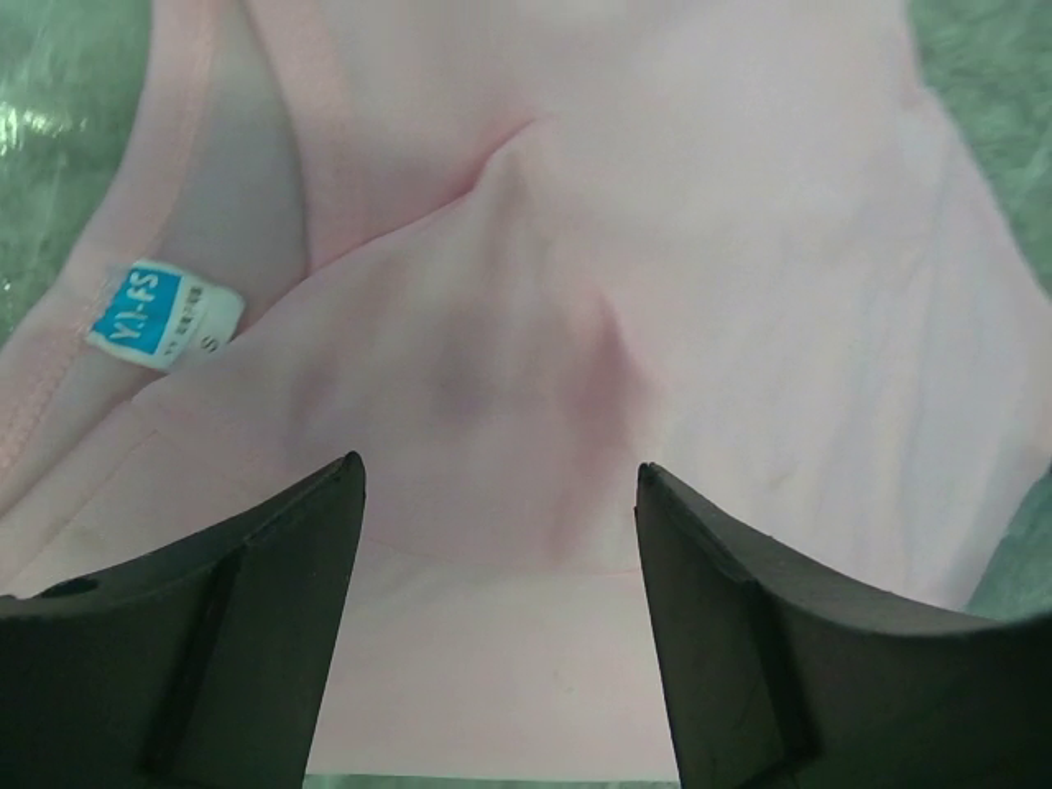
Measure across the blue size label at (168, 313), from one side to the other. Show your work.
True span ≈ 2.4 cm
Opposite edges: (148, 365), (186, 272)
Apparent span = √((186 - 148)² + (365 - 272)²) = 100 px
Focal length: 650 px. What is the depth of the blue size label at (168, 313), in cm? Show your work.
Depth = focal length × true span / apparent span = 650 × 2.4 / 100 = 15.6 cm
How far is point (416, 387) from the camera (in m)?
0.193
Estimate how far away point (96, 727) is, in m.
0.061
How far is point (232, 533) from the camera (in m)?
0.097
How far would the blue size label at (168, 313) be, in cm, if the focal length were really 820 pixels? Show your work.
Depth = focal length × true span / apparent span = 820 × 2.4 / 100 = 19.7 cm
